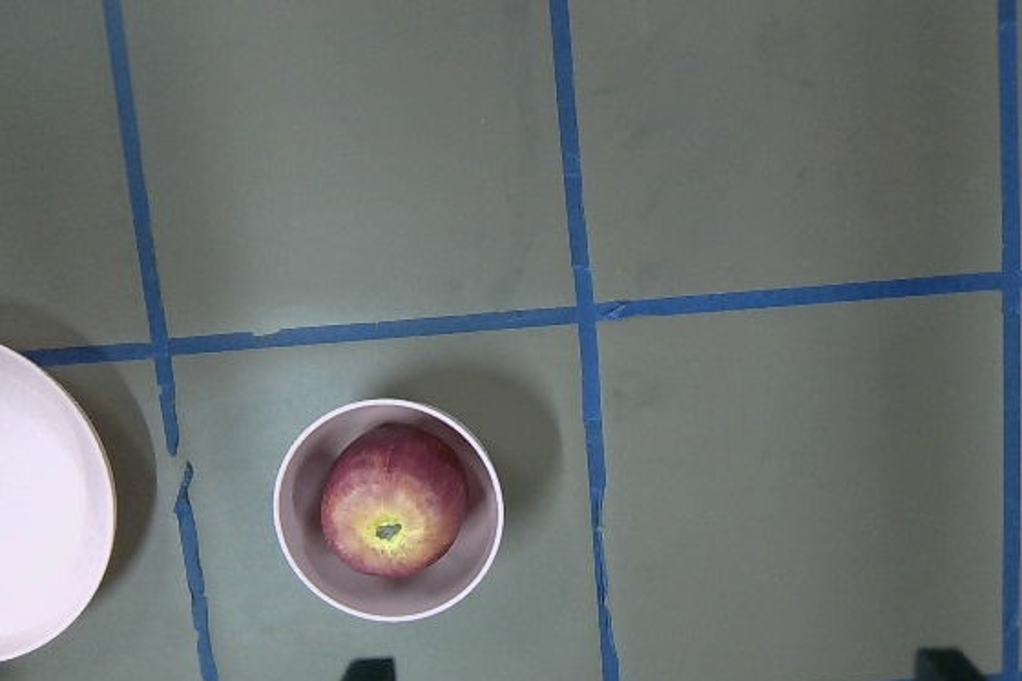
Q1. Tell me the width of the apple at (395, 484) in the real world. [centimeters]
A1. roughly 7.5 cm

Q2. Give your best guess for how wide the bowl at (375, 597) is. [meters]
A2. roughly 0.120 m

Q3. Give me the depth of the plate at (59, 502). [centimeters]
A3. roughly 49.0 cm

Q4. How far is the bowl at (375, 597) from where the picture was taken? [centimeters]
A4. roughly 46.2 cm

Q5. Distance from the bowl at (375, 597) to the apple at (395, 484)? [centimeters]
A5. roughly 7.5 cm

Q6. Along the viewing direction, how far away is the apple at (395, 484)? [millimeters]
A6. roughly 431 mm

